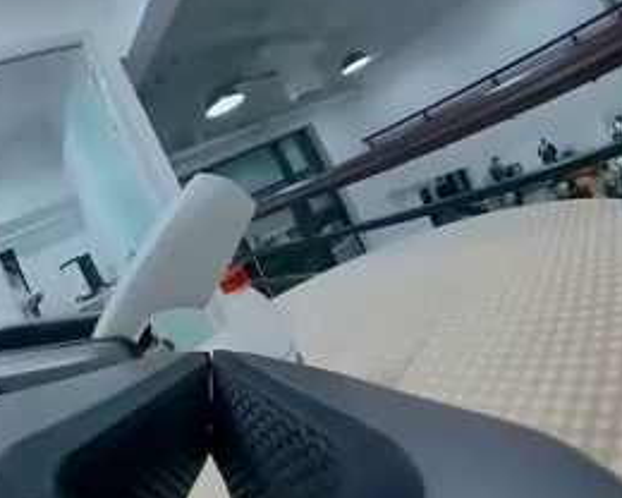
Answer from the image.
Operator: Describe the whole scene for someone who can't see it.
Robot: The view is tilted, with a dark gripper in the foreground and a pale covered table to the right. Just beyond the gripper are a white angled object and a white item with a red top. Behind them is a bright indoor space with railings, ceiling lamps, glass panels and cluttered surfaces.
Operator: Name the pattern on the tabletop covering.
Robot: A small pale yellow and white check
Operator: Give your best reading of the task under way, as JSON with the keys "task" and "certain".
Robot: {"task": "moving the gripper near white objects beside a table, possibly to pick one up", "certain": false}
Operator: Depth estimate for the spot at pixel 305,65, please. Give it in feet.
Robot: 16.5
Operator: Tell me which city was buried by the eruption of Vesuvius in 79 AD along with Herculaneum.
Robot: Pompeii was buried by that eruption.
